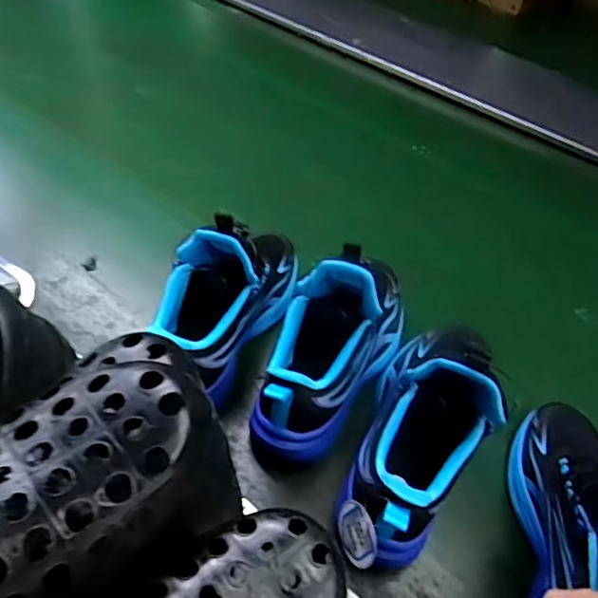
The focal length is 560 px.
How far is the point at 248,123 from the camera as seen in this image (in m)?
1.04

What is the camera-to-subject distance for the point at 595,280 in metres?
0.76

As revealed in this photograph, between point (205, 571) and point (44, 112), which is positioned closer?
point (205, 571)

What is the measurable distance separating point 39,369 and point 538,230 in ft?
2.33

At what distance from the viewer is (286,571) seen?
24.4 cm

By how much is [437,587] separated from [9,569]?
14.97 inches

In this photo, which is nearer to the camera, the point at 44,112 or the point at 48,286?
the point at 48,286

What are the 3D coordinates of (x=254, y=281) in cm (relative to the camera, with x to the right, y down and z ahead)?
(-4.0, -1.6, 50.7)

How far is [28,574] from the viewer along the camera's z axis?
0.631 feet

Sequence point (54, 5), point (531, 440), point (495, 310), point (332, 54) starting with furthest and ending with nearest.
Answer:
point (54, 5) → point (332, 54) → point (495, 310) → point (531, 440)

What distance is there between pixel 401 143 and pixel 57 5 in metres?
1.45

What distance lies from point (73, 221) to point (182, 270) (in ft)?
0.92

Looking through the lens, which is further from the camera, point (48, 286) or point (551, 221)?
point (551, 221)

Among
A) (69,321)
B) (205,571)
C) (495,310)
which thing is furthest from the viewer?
(495,310)

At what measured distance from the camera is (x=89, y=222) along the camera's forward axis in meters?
0.73

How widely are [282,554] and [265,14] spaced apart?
1.20m

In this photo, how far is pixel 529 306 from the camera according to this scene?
707 millimetres

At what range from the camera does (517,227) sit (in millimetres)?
820

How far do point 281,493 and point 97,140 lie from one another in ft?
2.15

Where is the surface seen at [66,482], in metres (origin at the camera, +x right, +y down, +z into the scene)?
(-0.085, 0.067, 0.206)

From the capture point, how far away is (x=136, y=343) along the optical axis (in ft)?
0.90

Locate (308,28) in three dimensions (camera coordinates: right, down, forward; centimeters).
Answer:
(1.9, -56.9, 118.4)

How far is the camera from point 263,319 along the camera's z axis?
0.60 m
